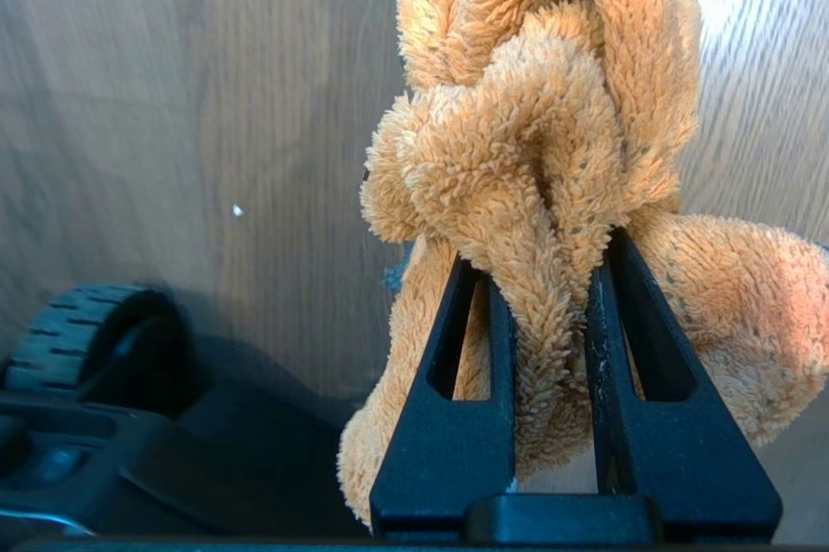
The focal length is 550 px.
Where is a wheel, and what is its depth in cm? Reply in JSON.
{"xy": [105, 341], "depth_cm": 41.9}
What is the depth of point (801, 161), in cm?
42.0
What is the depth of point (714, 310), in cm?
12.5
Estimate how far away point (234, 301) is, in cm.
51.0
